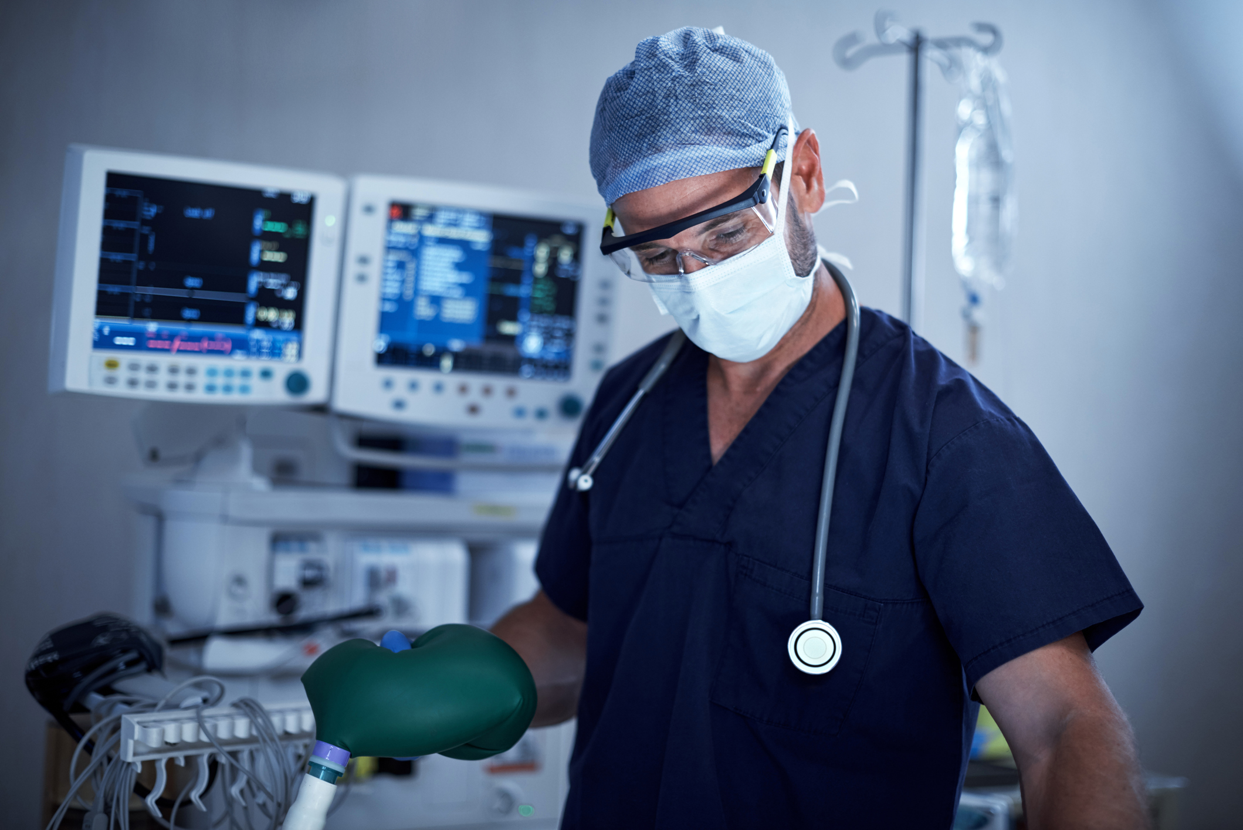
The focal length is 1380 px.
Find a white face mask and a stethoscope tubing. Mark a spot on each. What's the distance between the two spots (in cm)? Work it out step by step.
White face mask: at (742, 295), depth ≈ 119.2 cm
Stethoscope tubing: at (836, 439), depth ≈ 113.6 cm
Gap in the image plane ≈ 14.2 cm
Depth gap = 119.2 - 113.6 = 5.6 cm
Straight-line distance = √(gap in the image plane² + depth gap²) = √(14.2² + 5.6²) = 15.3 cm
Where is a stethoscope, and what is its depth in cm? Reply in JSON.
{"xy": [813, 632], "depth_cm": 107.6}
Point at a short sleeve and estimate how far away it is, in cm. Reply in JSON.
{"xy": [1013, 551], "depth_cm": 104.1}
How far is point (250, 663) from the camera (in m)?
1.534
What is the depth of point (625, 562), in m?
1.250
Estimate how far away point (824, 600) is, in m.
1.114
